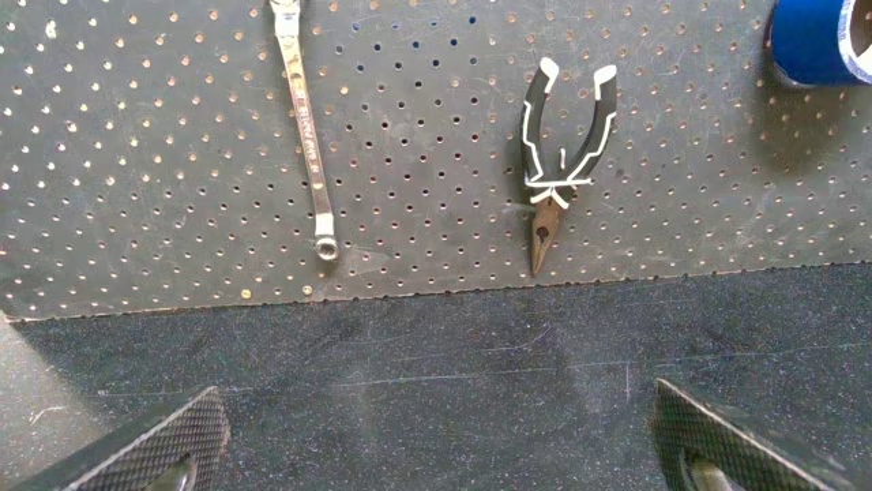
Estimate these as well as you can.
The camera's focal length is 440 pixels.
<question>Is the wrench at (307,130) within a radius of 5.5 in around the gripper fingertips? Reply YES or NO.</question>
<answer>NO</answer>
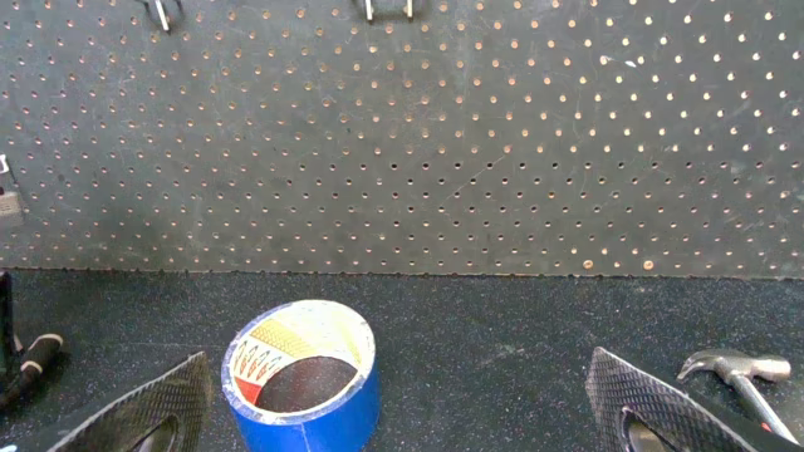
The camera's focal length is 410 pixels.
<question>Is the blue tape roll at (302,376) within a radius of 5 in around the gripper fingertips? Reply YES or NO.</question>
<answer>NO</answer>
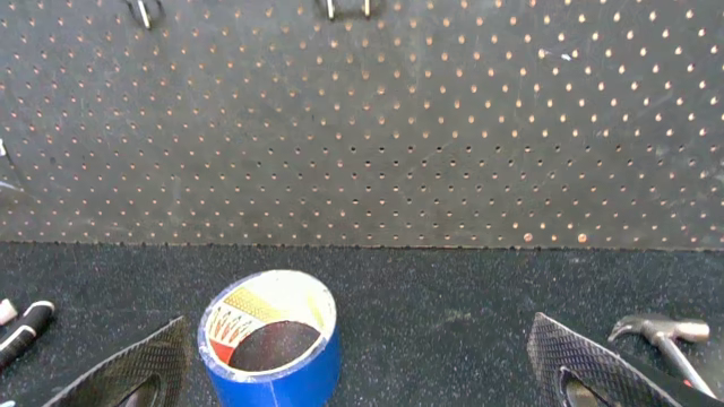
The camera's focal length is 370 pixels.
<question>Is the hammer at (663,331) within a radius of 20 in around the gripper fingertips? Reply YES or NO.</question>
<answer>YES</answer>
